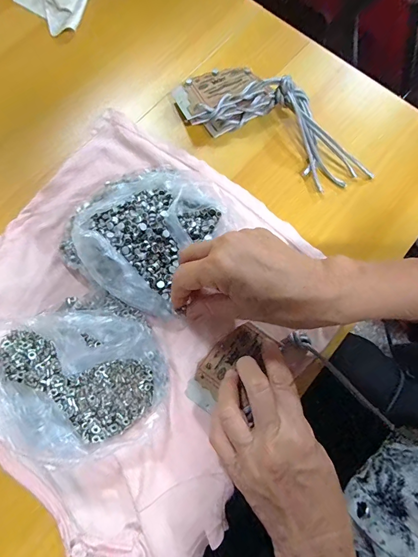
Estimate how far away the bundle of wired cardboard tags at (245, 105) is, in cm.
33.8
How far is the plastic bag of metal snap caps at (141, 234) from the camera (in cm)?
29.8
